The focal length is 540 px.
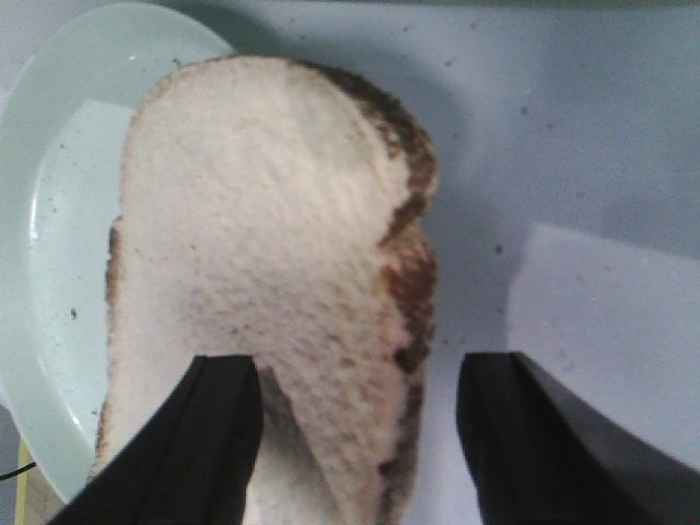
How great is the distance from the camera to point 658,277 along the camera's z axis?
0.121m

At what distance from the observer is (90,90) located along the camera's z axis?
212 millimetres

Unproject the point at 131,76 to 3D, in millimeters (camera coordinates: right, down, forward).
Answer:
(-80, -64, 201)

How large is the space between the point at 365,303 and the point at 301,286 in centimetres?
1.7

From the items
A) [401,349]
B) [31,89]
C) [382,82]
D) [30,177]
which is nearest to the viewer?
[401,349]

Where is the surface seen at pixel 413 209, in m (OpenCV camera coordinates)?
(0.014, -0.008, 0.110)

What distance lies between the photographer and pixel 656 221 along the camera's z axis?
12.1 cm

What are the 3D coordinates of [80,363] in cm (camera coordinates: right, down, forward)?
(-11.4, 4.9, 23.2)

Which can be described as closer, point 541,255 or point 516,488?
point 516,488

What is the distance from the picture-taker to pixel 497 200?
139 mm

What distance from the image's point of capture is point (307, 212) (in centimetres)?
11.8

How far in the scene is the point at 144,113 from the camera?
0.146 metres

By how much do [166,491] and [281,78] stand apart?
0.277 feet

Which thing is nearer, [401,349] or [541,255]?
[401,349]

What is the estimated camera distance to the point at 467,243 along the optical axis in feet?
0.470

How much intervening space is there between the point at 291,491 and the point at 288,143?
0.080 m

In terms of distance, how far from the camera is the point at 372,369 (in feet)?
0.368

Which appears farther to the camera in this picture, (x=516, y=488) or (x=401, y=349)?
(x=401, y=349)

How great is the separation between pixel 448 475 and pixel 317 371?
58mm

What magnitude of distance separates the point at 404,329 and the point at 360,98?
4.8cm

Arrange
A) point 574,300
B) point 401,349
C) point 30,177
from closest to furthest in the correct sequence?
point 401,349 < point 574,300 < point 30,177

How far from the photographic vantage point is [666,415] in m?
0.121

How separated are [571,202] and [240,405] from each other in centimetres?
8.9
